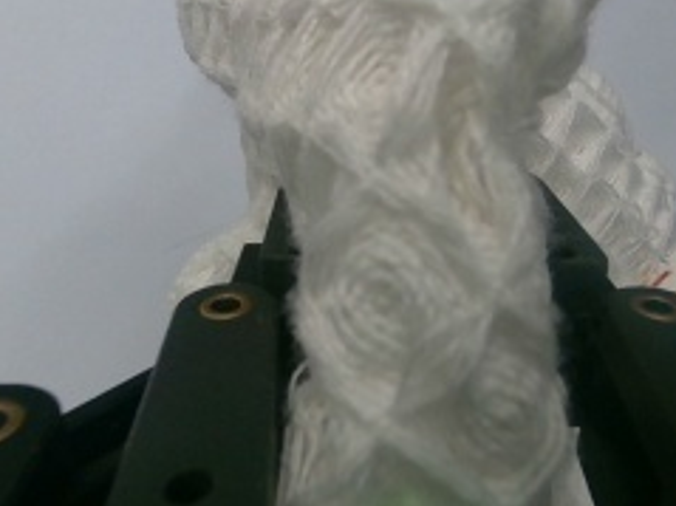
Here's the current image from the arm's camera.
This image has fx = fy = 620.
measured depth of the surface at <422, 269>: 3 inches.
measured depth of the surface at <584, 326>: 3 inches.
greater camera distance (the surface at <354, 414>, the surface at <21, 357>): The surface at <21, 357>.
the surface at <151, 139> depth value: 11 inches.
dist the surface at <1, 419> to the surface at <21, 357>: 8 inches.
